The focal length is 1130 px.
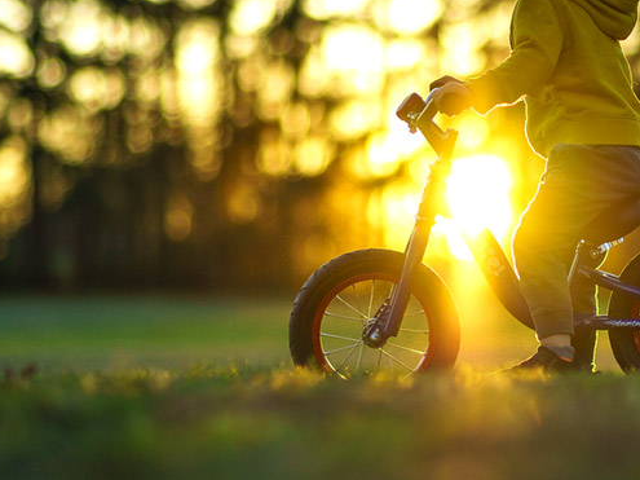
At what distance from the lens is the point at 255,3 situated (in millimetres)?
28326

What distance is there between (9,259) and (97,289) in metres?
2.35

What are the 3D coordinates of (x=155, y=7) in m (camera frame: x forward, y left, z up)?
(28.51, 4.05, 5.78)

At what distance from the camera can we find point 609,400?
2595mm

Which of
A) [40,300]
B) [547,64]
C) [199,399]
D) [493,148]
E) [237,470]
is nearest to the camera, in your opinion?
[237,470]

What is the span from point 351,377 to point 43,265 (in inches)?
1078

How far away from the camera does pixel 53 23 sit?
28713mm

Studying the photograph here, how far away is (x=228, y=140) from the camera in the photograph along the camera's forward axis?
2883 cm

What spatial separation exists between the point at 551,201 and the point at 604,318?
1.78 feet

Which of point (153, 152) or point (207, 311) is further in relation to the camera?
point (153, 152)

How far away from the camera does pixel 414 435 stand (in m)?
2.16

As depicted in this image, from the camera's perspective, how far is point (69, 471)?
6.54 feet

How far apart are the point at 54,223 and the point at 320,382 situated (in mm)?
27765

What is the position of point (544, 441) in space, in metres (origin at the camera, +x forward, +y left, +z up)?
(2.09, -0.42, -0.38)

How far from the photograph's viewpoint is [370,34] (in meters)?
27.3

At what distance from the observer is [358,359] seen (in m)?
4.63

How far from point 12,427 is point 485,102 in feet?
7.43

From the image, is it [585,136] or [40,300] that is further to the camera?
[40,300]

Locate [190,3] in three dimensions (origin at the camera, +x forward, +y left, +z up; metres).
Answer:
(28.56, 3.21, 5.91)

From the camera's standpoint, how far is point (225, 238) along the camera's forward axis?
2921cm

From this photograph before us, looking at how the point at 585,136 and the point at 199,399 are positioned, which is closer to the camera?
the point at 199,399

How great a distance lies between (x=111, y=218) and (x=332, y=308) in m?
25.8

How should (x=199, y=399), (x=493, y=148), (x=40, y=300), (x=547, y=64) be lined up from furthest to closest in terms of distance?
1. (x=40, y=300)
2. (x=493, y=148)
3. (x=547, y=64)
4. (x=199, y=399)
